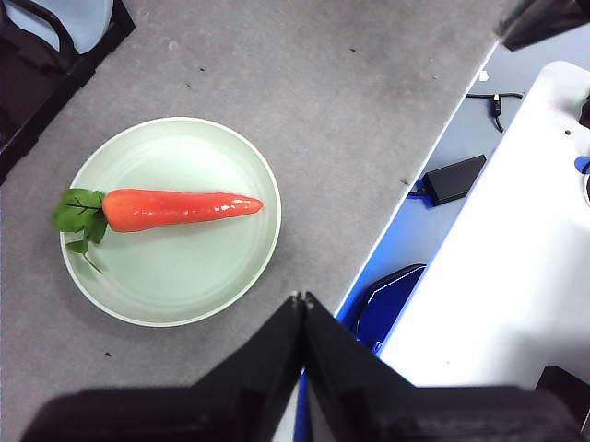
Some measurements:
<question>Which of the point at (x=136, y=331) and the point at (x=282, y=70) is at the greater distance from the camera?</question>
<answer>point at (x=282, y=70)</answer>
<question>How far is the point at (x=206, y=235) away from the point at (x=194, y=338)? I need it in meters.</question>
<answer>0.094</answer>
<question>what is distance of the point at (x=382, y=126) to the camera
I need it in meters.</question>
<answer>0.430</answer>
<question>What's the camera's distance to the point at (x=194, y=338)? I need it in meters.</question>
<answer>0.376</answer>
<question>Where along the depth axis is the point at (x=206, y=235), counting from the camera? I need it in meters.</question>
<answer>0.396</answer>
